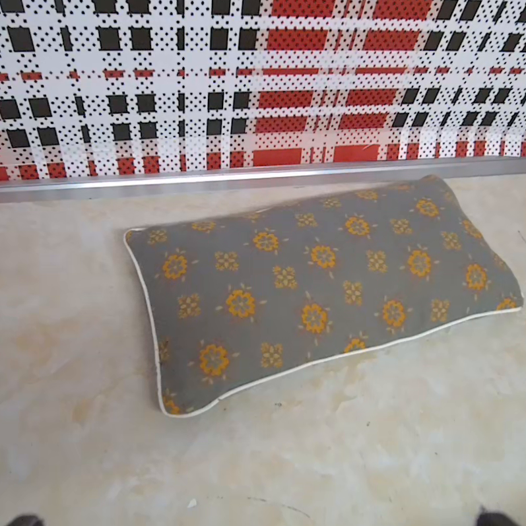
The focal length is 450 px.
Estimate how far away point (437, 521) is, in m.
0.338
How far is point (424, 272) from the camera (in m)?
0.415
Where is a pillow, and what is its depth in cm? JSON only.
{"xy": [292, 286], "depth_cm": 37.7}
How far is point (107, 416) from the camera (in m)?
0.353
